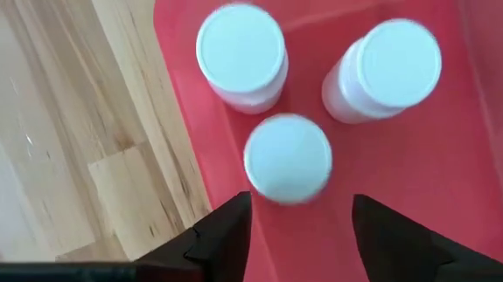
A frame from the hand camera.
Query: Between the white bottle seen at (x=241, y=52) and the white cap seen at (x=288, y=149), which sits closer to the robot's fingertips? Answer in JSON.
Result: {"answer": "white cap"}
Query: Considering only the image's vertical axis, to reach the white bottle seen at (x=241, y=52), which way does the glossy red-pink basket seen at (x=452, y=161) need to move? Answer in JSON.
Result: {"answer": "up"}
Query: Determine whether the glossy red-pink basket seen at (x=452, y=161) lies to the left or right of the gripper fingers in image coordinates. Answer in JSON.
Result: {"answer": "right"}
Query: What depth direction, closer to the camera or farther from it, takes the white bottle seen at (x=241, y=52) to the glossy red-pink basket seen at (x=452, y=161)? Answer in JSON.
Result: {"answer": "farther"}
